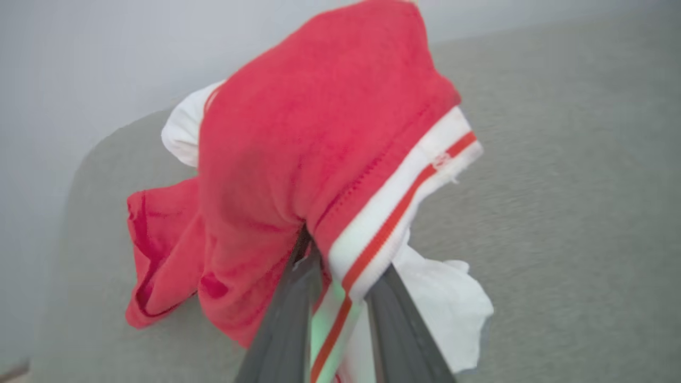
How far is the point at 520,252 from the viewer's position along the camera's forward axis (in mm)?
187

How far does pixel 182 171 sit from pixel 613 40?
51.0cm

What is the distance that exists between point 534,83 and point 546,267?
0.190 meters

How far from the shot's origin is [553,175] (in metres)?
0.211

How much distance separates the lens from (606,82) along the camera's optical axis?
254 mm

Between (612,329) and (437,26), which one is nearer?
(612,329)

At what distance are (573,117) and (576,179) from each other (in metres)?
0.070

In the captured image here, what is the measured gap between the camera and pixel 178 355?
0.192m

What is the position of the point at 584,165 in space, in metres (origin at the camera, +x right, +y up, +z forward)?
(0.205, 0.016, 0.212)

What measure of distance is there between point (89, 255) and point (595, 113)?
19.90 inches

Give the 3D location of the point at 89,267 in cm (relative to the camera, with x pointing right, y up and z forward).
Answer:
(-24.1, -8.1, 24.6)

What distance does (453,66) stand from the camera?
29.1cm

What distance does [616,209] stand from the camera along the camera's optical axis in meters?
0.191

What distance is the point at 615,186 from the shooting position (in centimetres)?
20.0

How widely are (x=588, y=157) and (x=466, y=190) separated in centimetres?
11.0

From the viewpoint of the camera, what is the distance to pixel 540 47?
0.292m

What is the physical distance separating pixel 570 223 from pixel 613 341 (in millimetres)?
80

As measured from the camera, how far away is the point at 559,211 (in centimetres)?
19.7

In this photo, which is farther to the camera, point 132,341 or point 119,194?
point 119,194

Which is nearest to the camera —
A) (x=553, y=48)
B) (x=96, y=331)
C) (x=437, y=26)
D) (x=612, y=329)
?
(x=612, y=329)

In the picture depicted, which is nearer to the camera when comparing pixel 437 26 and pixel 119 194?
pixel 119 194

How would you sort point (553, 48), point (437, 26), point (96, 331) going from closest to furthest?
point (96, 331) < point (553, 48) < point (437, 26)

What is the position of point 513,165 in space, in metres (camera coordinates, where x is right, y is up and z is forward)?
(0.148, 0.017, 0.220)
